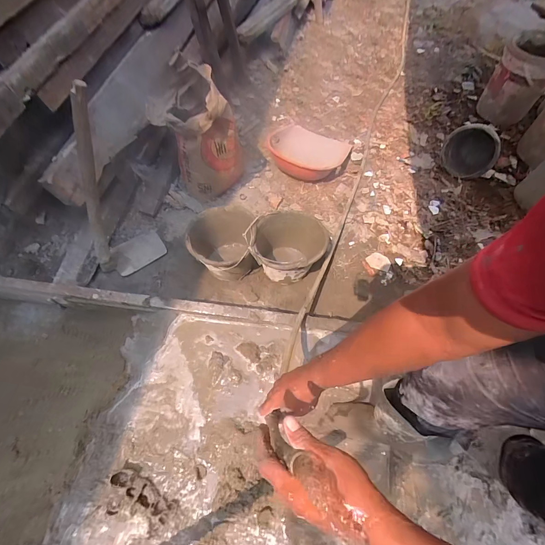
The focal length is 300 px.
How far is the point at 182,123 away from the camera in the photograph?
1176mm

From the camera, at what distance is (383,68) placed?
2.10 meters

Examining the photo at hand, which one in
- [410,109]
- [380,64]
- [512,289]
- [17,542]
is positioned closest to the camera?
[512,289]

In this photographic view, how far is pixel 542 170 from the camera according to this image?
1370mm

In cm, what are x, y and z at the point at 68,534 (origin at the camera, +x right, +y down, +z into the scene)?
(-55.7, 71.8, 83.0)

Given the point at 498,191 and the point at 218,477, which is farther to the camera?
the point at 498,191

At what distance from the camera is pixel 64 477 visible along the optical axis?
876 mm

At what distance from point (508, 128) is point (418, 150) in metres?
0.67

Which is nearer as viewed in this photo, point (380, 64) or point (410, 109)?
point (410, 109)

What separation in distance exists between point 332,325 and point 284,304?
0.25 meters

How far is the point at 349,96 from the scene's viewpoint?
6.229 feet

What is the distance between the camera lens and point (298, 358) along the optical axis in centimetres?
104.1

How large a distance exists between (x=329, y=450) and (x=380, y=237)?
1.25 m

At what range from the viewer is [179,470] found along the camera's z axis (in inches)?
35.65

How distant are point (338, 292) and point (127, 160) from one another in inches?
44.53

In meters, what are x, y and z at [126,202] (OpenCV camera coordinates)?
(-0.694, -0.330, 1.444)

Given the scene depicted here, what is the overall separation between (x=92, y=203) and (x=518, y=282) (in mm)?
1232

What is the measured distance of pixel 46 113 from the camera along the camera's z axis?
3.838 feet

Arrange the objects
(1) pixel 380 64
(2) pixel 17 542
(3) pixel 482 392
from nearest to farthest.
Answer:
1. (3) pixel 482 392
2. (2) pixel 17 542
3. (1) pixel 380 64

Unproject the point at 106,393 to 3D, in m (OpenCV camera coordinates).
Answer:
(-0.534, 0.390, 0.975)

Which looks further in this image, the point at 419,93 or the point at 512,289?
the point at 419,93

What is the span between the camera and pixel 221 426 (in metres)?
0.95

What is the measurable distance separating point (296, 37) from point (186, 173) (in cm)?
149.2
